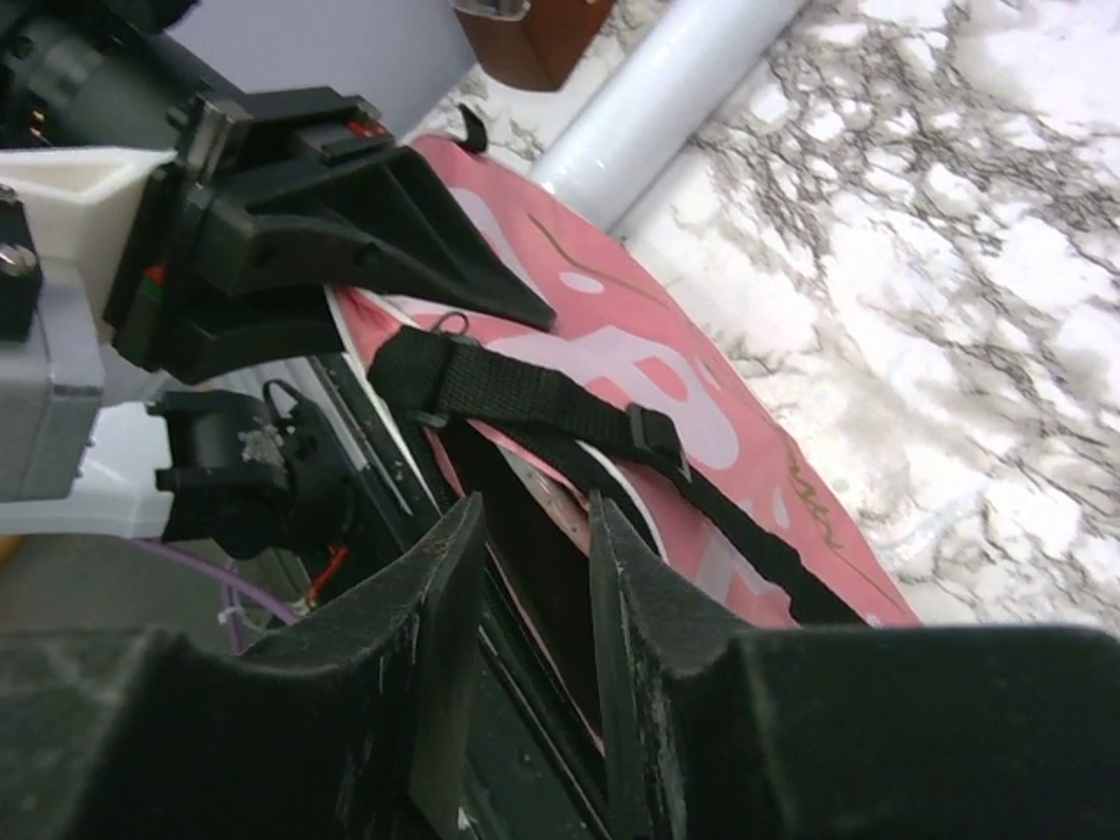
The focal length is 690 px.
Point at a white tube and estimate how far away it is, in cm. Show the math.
Pixel: (706, 44)
Opposite edges: (629, 56), (703, 120)
Size in the image = √((703 - 629)² + (120 - 56)²) = 98 px
Physical size ≈ 6.4 cm
Distance = focal length × physical size / size in the image = 690 × 6.4 / 98 = 45.1 cm
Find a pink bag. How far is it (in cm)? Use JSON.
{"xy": [623, 345], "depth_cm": 26.3}
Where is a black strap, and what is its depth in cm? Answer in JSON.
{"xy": [441, 377], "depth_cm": 17.7}
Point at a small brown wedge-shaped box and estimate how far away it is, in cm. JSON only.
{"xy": [531, 42], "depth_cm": 50.5}
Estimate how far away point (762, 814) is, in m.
0.033
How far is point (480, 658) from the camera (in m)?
0.431
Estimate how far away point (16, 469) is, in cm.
13.5
